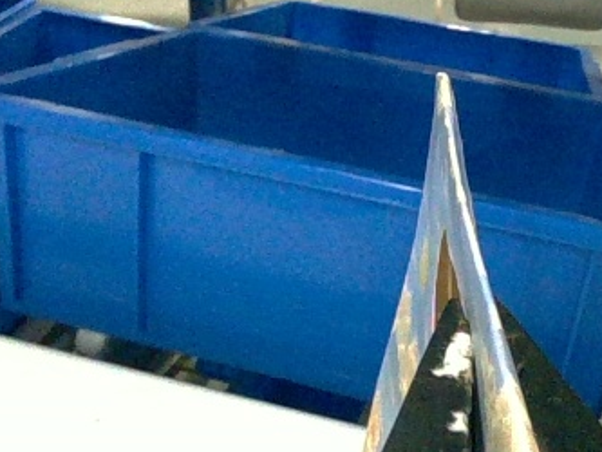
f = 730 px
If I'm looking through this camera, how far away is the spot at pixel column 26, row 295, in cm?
56.8 centimetres
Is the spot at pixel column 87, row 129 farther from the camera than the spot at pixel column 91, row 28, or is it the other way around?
the spot at pixel column 91, row 28
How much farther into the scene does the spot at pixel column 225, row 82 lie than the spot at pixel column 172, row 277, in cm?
29.3 centimetres
